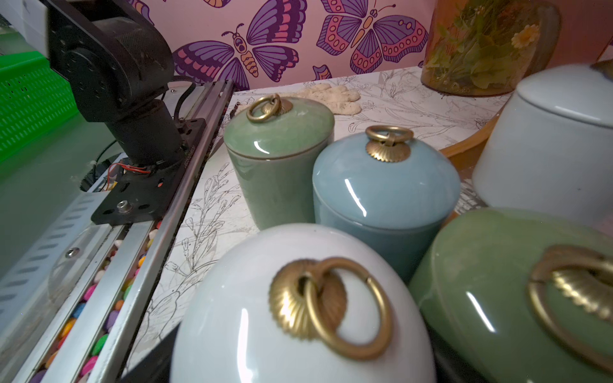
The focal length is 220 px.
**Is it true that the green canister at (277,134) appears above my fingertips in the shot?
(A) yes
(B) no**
A

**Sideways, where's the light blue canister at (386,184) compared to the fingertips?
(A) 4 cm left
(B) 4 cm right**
B

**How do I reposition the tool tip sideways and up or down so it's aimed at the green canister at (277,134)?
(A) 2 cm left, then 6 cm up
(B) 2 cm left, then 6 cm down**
A

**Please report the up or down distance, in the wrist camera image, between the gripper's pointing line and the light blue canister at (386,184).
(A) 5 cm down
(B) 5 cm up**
B

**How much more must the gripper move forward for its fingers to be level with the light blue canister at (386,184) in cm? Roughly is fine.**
3 cm

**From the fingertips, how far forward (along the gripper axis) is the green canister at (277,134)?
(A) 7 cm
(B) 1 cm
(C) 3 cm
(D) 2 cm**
A

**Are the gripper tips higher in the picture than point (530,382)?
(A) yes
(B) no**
A

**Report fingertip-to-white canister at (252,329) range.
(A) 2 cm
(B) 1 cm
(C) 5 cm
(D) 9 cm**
C

